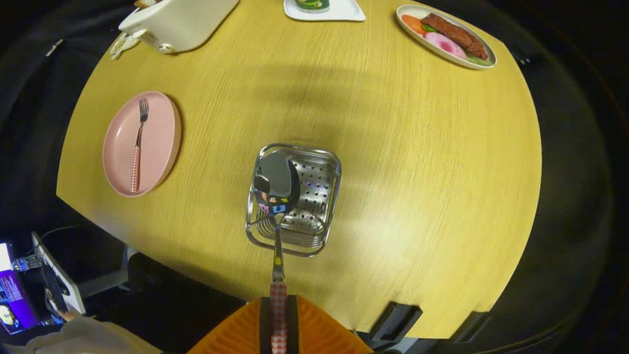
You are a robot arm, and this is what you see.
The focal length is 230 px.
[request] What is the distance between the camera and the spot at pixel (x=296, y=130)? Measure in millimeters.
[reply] 300
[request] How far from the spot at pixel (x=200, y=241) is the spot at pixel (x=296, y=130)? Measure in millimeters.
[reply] 236
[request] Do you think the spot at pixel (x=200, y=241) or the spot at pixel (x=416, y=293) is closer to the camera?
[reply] spot at pixel (x=416, y=293)
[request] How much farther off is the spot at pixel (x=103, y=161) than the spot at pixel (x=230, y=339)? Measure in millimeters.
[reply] 228
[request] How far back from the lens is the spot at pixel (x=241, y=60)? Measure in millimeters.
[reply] 322
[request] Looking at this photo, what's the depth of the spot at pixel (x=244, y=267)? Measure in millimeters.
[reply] 293
